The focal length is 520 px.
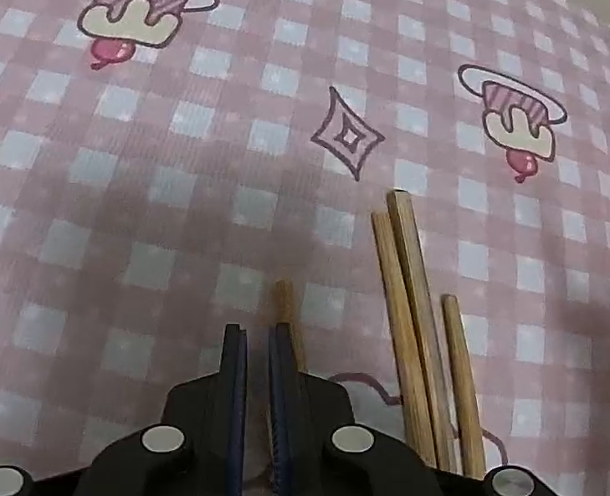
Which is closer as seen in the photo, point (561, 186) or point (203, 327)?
point (203, 327)

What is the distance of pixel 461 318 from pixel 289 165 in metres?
0.07

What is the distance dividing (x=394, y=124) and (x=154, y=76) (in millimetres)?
81

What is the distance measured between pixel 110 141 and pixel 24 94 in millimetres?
34

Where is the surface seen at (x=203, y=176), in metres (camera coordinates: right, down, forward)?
(-0.029, -0.020, 0.145)

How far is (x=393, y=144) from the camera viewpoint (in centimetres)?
16.8

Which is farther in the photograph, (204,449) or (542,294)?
(542,294)

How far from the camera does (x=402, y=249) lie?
15.3cm

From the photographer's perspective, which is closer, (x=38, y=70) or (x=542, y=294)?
(x=38, y=70)

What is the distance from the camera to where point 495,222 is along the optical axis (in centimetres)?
16.8

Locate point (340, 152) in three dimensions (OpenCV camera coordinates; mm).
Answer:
(11, -30, 161)

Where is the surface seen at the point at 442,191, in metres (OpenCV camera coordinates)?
(0.045, -0.018, 0.166)

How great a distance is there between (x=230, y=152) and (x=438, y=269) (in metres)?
0.07

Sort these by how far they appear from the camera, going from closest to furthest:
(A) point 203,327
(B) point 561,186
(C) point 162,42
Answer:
(A) point 203,327, (C) point 162,42, (B) point 561,186

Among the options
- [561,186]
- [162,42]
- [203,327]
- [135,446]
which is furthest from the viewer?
[561,186]

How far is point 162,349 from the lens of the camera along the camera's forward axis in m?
0.12

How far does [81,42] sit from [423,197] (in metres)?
0.12

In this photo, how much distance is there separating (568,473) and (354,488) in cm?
11.0

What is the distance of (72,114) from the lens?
140 millimetres

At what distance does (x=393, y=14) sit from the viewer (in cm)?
19.3

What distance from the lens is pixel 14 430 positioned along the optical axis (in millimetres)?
107

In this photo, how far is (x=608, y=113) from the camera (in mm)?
212

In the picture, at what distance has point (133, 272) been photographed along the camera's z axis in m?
0.13
